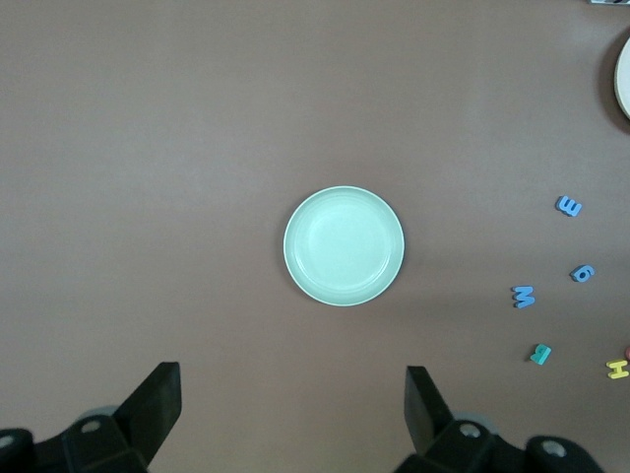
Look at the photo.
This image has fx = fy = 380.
Taking 90 centimeters as the threshold, is the spot at (329, 144) beyond it from the camera?
a) Yes b) No
b

How far into the scene is the spot at (133, 21), counting from the camera?
a) 117 centimeters b) 62 centimeters
b

Tell me the distance from the viewpoint to the spot at (338, 312).
a) 129 centimeters b) 35 centimeters c) 67 centimeters d) 250 centimeters
c

Measure the spot at (133, 21) to the spot at (574, 317), straight line.
a) 91 centimeters b) 23 centimeters c) 46 centimeters
a

How far is the spot at (574, 317) from me, looking through this camera?
a) 68 centimeters b) 33 centimeters c) 140 centimeters d) 291 centimeters
a

Please determine how far apart the spot at (585, 271) and the spot at (22, 360) are.
a) 100 centimeters b) 192 centimeters c) 367 centimeters d) 52 centimeters
a

